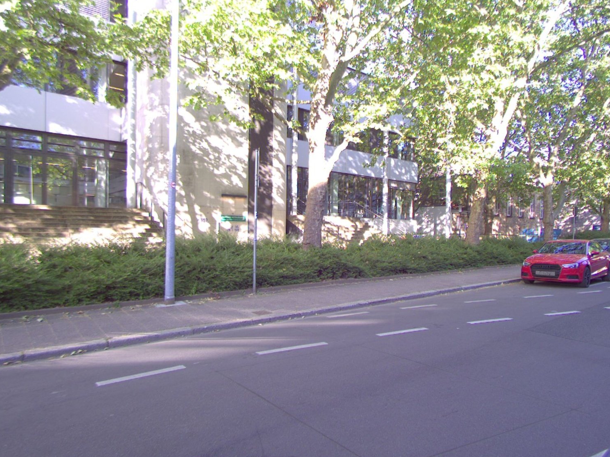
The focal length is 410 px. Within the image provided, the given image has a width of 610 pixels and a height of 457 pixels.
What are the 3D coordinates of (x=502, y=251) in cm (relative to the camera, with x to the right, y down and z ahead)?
(840, 96, 1719)

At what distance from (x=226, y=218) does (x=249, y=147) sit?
3.38 meters

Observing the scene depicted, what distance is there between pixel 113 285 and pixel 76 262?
0.82 m

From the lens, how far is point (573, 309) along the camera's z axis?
804cm

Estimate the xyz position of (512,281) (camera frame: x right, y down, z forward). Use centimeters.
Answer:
(682, 168, 1322)

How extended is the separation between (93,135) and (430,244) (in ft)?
51.5

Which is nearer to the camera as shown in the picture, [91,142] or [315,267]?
[315,267]

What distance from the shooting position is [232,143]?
18070mm

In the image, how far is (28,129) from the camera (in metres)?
17.6

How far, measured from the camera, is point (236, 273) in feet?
30.5

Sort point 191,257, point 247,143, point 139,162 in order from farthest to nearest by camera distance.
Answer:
point 247,143
point 139,162
point 191,257

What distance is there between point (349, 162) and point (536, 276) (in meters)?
18.5

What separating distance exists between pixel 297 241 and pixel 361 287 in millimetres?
2769

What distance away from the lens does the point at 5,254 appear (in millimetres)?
7453

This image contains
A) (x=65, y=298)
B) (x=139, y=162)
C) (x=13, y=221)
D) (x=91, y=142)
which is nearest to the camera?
(x=65, y=298)

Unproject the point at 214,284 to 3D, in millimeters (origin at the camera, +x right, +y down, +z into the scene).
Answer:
(-1999, 1187, 8993)

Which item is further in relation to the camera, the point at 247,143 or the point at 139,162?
the point at 247,143

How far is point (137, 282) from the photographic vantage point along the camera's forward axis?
8.02 m

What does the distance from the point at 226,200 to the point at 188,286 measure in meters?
9.58

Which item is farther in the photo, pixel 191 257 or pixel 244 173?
pixel 244 173

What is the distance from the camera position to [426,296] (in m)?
10.1

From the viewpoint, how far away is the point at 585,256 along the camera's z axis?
473 inches

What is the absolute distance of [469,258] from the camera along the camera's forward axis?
1552 centimetres
